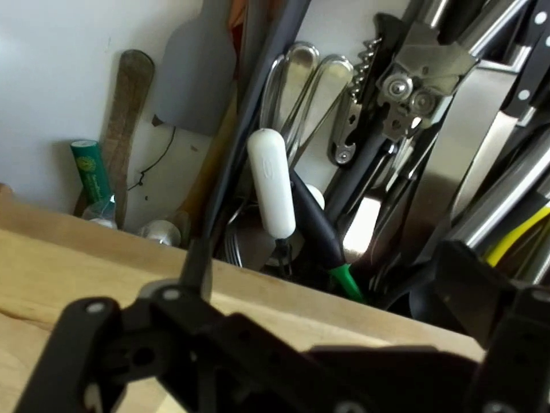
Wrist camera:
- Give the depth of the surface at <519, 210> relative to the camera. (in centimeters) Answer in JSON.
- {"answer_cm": 37.3}
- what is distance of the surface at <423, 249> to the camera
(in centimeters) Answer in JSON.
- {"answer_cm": 40.7}
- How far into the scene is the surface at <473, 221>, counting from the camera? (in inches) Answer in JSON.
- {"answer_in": 14.7}
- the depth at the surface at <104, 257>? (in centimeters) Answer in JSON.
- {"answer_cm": 20.2}
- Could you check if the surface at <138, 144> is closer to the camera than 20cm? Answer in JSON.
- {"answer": false}
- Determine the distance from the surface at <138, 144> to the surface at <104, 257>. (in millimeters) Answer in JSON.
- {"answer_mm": 192}
